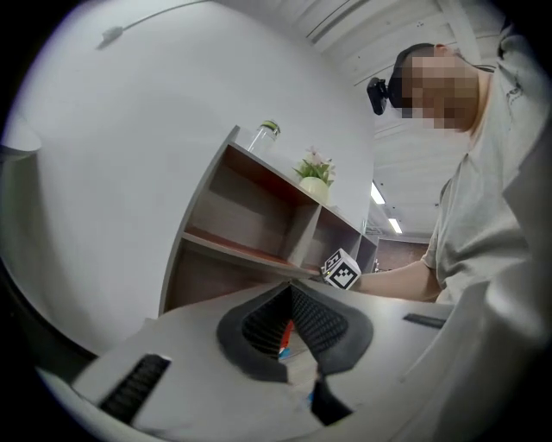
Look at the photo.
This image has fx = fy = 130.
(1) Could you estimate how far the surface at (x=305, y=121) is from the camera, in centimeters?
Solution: approx. 52.4 cm
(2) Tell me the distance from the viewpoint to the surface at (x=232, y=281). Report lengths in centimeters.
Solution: approx. 37.4 cm
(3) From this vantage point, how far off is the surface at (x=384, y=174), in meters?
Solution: approx. 1.969 m
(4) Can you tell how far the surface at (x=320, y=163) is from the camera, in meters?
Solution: approx. 0.396 m
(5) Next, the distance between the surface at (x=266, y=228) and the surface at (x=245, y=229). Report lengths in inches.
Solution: approx. 2.8 in
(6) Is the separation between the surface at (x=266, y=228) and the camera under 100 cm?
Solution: yes
